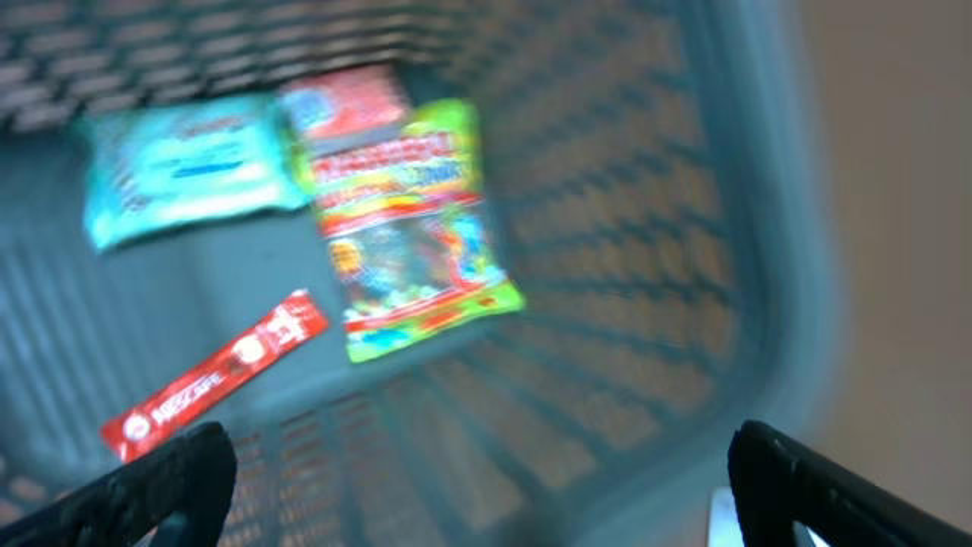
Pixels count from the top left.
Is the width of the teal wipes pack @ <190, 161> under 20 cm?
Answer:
yes
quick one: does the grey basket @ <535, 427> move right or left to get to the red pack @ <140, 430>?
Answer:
left
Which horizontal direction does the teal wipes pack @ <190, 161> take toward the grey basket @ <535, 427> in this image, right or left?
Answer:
right
